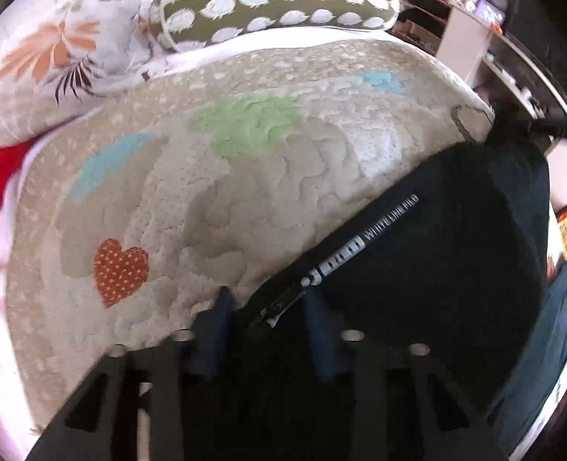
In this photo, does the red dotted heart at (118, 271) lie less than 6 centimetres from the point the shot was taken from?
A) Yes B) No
B
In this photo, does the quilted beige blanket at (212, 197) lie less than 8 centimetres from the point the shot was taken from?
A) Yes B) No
B
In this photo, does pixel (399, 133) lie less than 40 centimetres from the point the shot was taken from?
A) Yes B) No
A
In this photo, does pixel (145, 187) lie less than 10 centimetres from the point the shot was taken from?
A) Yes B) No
B
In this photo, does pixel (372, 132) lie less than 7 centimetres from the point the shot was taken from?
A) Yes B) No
B
